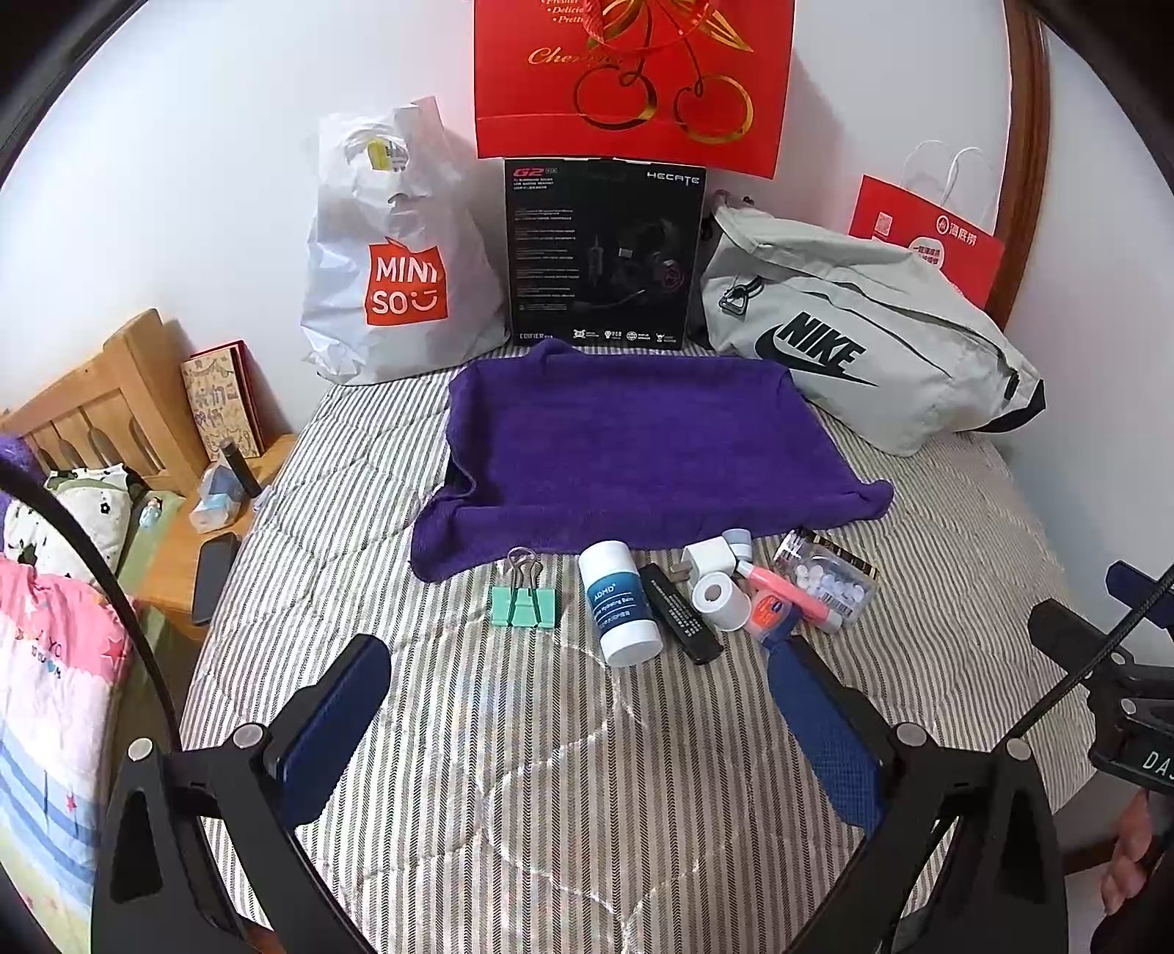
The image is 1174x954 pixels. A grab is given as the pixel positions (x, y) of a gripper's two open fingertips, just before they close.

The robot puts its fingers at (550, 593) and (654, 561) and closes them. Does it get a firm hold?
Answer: Yes

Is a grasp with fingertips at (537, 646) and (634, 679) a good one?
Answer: No

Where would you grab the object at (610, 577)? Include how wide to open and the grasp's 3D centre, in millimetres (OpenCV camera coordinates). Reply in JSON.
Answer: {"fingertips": [[573, 619], [655, 600]], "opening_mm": 55, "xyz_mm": [22, 65, 285]}

